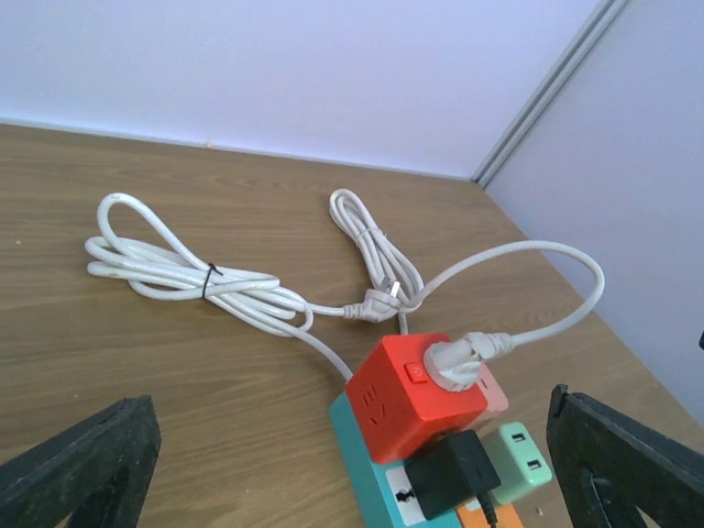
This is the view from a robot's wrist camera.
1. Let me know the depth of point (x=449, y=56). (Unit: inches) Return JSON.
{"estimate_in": 23.0}
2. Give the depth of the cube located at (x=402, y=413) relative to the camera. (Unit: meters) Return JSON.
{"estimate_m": 0.251}
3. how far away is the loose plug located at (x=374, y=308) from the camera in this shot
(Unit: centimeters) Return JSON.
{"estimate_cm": 39.4}
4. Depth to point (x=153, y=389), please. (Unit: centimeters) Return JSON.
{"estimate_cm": 27.8}
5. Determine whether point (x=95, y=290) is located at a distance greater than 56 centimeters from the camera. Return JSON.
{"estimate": false}
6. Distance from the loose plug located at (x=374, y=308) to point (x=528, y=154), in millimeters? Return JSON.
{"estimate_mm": 532}
